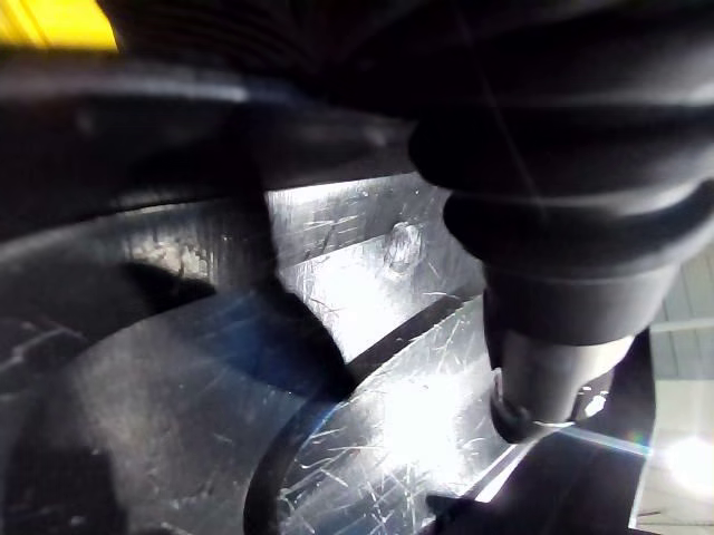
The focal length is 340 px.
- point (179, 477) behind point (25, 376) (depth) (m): 0.03
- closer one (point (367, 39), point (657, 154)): point (657, 154)
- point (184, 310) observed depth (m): 0.08
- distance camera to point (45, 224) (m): 0.06
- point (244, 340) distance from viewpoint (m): 0.10
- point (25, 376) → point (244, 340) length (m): 0.04
